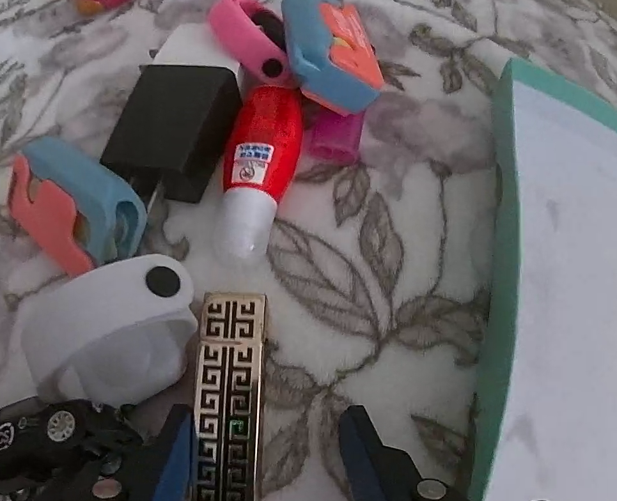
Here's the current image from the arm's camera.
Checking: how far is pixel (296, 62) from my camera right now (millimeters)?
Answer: Somewhere near 131 millimeters.
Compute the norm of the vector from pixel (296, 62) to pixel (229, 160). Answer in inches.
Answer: About 1.7 inches, straight-line.
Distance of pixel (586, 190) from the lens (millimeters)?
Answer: Depth: 160 millimeters.
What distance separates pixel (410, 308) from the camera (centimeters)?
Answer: Roughly 13.6 centimeters.
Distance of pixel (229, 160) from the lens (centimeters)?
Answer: Its depth is about 14.2 centimeters.
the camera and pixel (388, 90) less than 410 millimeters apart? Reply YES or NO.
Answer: YES
